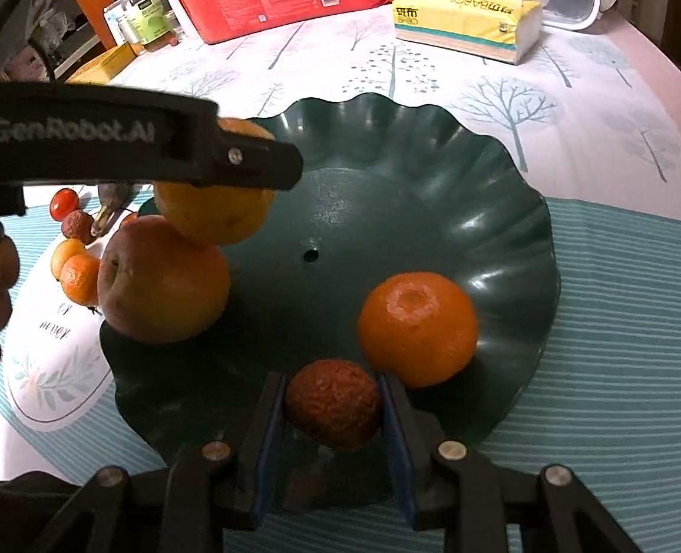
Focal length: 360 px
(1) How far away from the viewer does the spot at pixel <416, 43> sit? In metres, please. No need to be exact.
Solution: 0.32 metres from the camera.
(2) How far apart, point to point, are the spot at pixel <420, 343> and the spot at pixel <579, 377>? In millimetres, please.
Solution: ~86 millimetres
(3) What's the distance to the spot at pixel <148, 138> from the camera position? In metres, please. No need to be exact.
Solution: I'd estimate 0.06 metres.
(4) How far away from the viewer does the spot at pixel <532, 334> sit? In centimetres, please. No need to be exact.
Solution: That's 13 centimetres.
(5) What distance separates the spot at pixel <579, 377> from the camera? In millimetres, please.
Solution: It's roughly 132 millimetres from the lens.
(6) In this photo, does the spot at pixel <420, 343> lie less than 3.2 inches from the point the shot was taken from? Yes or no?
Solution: no
